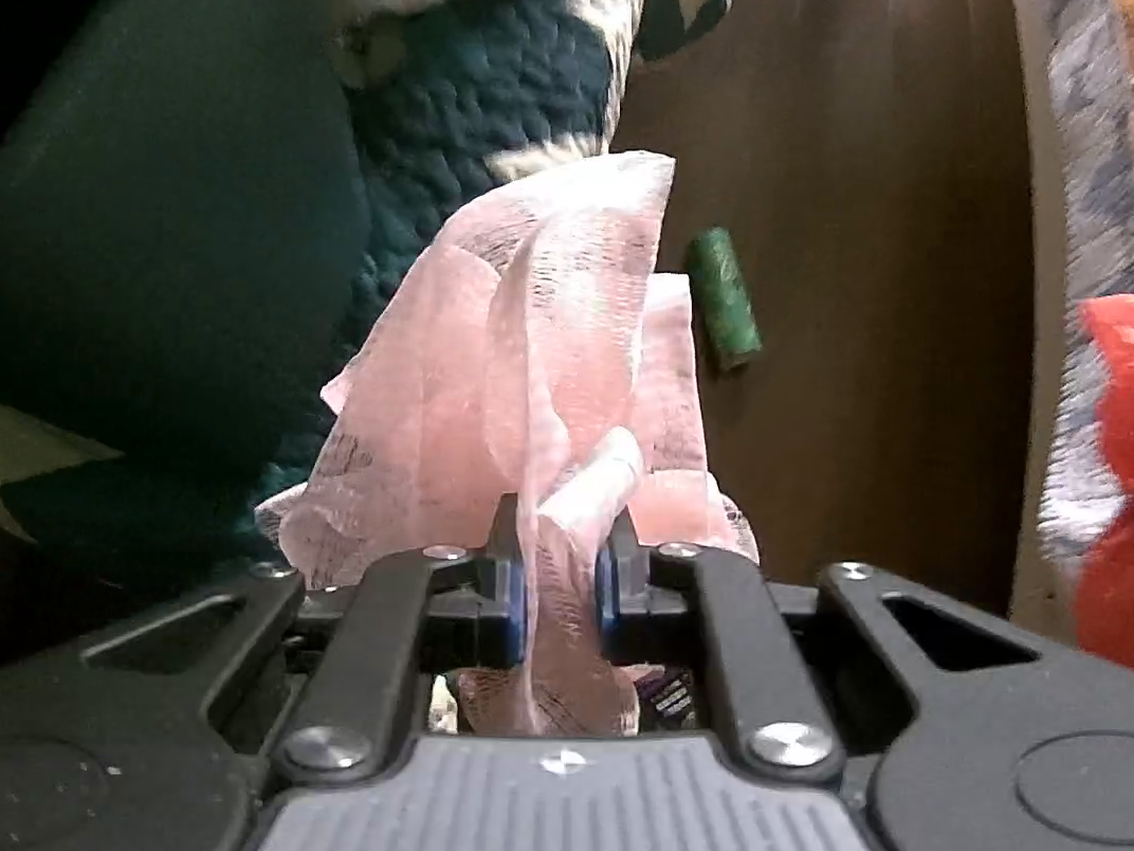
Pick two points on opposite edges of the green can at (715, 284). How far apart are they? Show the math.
True size ≈ 14.5 cm
Edge pixels: (700, 233), (741, 365)
Size in the image = √((741 − 700)² + (365 − 233)²) = 138 px
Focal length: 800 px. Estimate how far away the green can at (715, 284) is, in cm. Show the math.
Distance = focal length × true size ÷ size in the image = 800 × 14.5 ÷ 138 = 84.1 cm
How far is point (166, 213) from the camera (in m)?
0.208
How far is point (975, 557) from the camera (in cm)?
77.1
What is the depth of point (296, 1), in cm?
23.9
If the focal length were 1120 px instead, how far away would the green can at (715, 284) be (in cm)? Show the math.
Distance = focal length × true size ÷ size in the image = 1120 × 14.5 ÷ 138 = 117.7 cm
